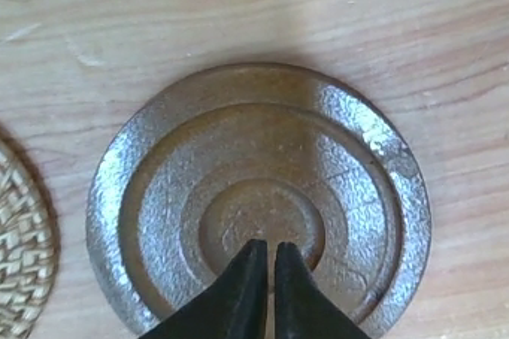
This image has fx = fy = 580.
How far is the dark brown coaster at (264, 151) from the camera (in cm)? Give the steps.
True size: about 10.8 cm
Opposite edges: (90, 197), (427, 202)
Size in pixels = sqrt((427 - 90)^2 + (202 - 197)^2) = 337 px
Depth = focal length * true size / size in pixels = 580 * 10.8 / 337 = 18.6 cm
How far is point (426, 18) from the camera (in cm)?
17.3
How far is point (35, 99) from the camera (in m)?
0.18
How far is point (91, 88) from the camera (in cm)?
17.8
